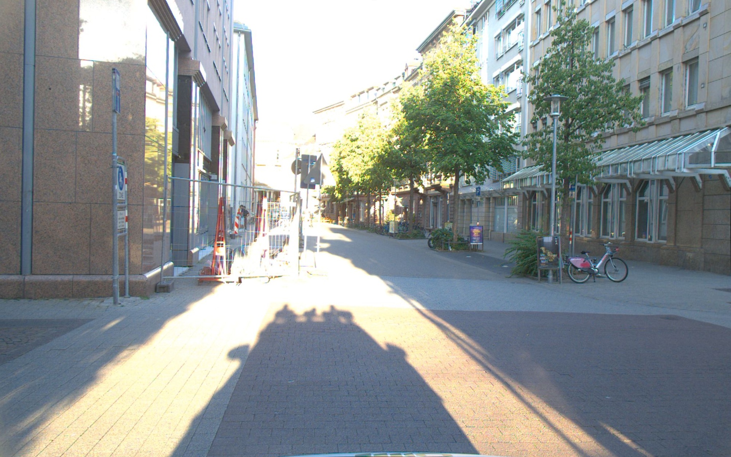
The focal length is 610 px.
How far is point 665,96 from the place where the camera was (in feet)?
74.4

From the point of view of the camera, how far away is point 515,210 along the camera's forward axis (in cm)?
3870

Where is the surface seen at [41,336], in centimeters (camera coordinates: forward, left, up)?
(758, 407, -131)

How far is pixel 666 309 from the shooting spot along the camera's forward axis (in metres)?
12.3

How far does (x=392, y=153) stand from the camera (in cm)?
4469

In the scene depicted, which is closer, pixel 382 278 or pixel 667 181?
pixel 382 278

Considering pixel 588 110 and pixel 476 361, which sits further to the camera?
pixel 588 110

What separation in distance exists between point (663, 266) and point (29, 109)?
754 inches

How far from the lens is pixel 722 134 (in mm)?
18375

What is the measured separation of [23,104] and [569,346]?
9.24 m

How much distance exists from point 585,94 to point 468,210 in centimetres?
3253

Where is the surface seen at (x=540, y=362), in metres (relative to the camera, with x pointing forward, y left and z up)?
(7.00, -1.93, -1.50)

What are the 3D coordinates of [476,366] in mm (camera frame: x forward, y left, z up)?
(6772, -1161, -1488)

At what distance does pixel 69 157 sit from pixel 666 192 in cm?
2020

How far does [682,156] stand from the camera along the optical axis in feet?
60.9

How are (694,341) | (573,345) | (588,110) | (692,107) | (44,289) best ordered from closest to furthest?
(573,345) < (694,341) < (44,289) < (588,110) < (692,107)

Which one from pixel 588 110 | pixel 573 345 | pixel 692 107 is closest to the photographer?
pixel 573 345

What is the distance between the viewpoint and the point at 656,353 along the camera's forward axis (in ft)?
24.7

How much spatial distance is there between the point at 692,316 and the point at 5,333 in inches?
431

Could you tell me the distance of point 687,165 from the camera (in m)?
18.3

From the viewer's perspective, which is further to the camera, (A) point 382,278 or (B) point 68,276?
(A) point 382,278

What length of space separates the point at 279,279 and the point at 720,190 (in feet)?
46.0

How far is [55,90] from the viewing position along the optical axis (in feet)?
33.7
